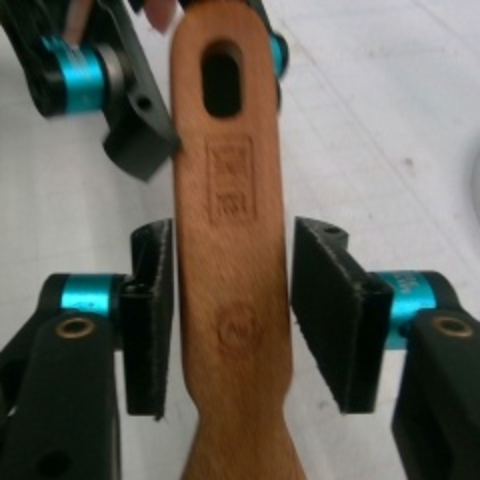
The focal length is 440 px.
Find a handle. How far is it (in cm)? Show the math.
Pixel: (229, 209)
Opposite edges: (178, 242), (282, 238)
Apparent size = √((282 - 178)² + (242 - 238)²) = 104 px
Real size ≈ 2.1 cm
Distance from the camera = focal length · real size / apparent size = 440 · 2.1 / 104 = 8.9 cm
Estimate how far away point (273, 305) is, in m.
0.09
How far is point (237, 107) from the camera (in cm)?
10.0
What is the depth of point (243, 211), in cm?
8.8
